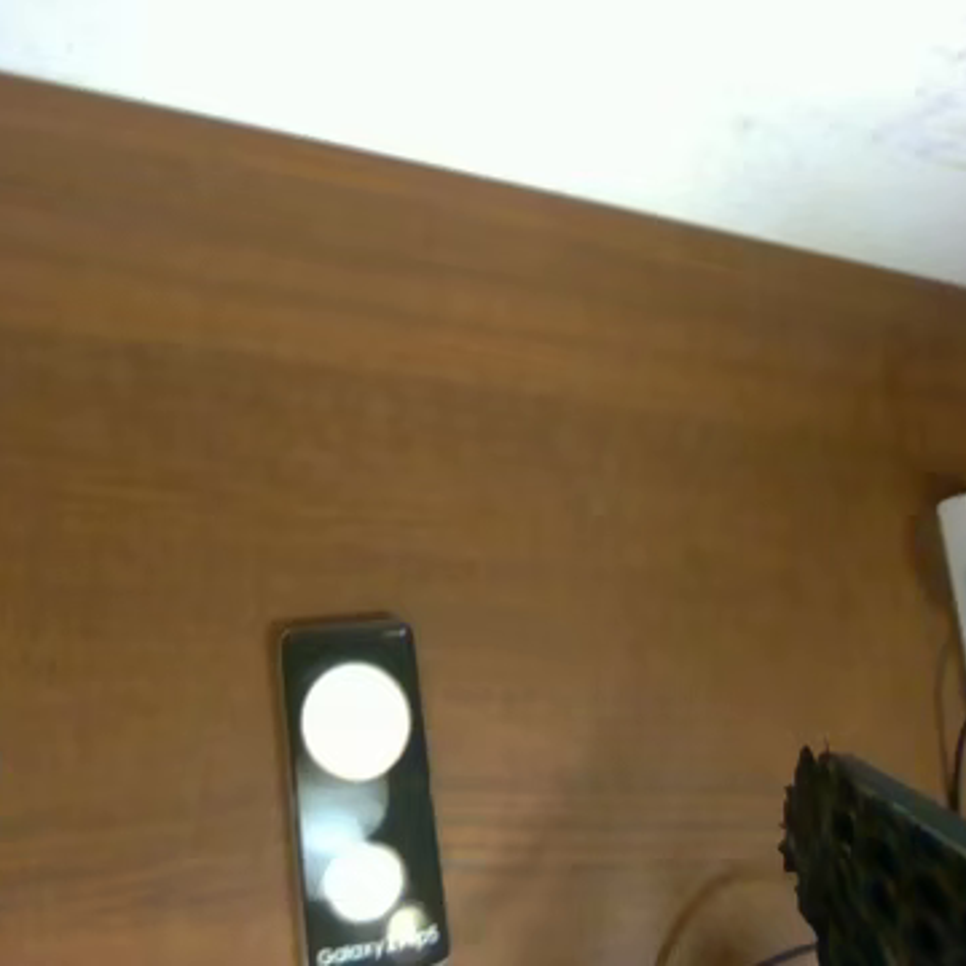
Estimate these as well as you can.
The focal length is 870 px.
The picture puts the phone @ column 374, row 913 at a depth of 0.414m.
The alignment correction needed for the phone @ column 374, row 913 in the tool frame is 0.012m left and 0.294m down.
